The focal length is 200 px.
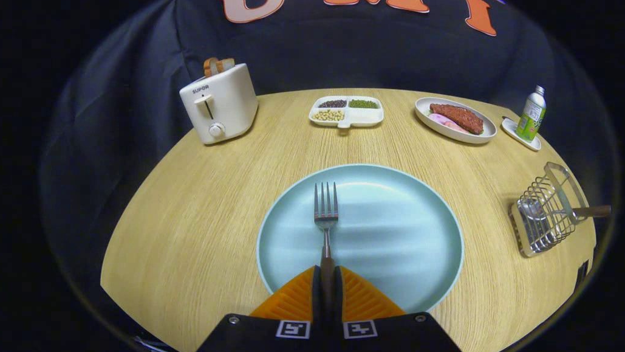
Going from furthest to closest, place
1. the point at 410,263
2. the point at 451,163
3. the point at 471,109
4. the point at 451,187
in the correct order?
1. the point at 471,109
2. the point at 451,163
3. the point at 451,187
4. the point at 410,263

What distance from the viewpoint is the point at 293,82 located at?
0.68 m

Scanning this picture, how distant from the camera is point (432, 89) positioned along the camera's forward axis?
563mm

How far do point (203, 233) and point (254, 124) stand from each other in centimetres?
32.1

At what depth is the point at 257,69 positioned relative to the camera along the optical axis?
0.65 meters

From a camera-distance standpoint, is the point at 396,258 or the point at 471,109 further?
the point at 471,109

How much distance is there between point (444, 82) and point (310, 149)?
2.022 ft

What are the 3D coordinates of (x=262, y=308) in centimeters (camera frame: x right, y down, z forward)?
(-2.8, 7.6, 7.8)

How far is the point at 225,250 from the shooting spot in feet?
0.66

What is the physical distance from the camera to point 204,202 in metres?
0.27

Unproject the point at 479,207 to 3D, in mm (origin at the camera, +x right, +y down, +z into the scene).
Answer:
(221, 43, 193)

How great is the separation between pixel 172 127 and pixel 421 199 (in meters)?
0.96

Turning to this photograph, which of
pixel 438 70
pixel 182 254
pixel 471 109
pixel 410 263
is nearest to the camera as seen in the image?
pixel 410 263

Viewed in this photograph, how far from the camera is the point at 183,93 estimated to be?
0.977ft

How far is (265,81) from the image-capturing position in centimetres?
69.1

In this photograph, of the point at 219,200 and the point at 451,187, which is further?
the point at 219,200

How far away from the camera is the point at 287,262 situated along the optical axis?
0.18m

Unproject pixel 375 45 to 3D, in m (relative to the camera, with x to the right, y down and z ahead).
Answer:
(0.194, -0.504, 0.498)

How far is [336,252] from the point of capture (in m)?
0.18

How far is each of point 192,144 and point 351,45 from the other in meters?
0.59

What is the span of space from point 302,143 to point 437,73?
59.6 cm

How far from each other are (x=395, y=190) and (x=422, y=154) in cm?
11.6

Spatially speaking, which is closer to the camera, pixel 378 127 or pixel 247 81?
pixel 378 127
